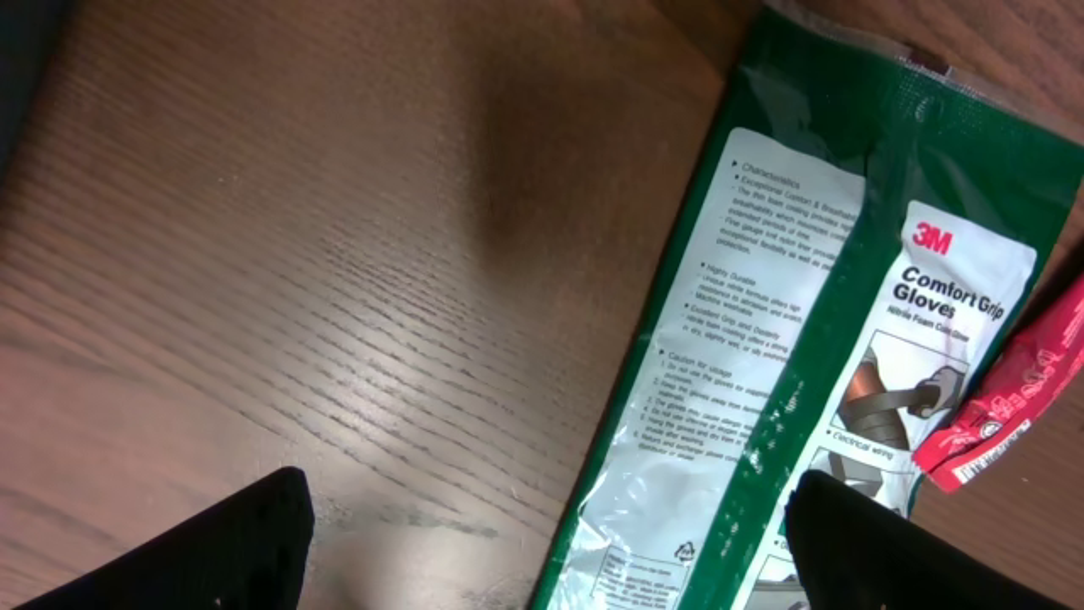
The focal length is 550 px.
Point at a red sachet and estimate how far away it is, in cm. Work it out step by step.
Location: (1008, 382)
Opposite edges: (994, 366), (1044, 409)
Apparent size = √((1044 - 994)² + (409 - 366)²) = 66 px
Physical size ≈ 2.4 cm
Distance from the camera = focal length × physical size / apparent size = 550 × 2.4 / 66 = 20.0 cm
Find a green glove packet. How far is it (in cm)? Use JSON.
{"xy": [796, 341], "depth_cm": 19.5}
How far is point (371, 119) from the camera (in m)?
0.18
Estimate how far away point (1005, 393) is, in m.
0.20
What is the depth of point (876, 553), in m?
0.07
